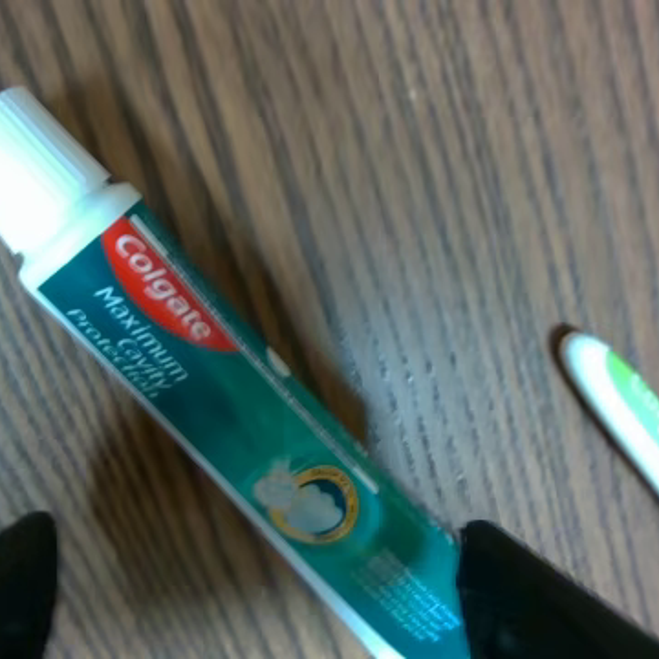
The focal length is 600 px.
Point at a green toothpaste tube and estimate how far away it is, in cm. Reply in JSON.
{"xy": [108, 275], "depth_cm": 8.8}
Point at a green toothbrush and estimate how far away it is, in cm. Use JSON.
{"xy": [634, 414], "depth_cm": 13.2}
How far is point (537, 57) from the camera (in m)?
0.120
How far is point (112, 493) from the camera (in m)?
0.116
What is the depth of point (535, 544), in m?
0.139
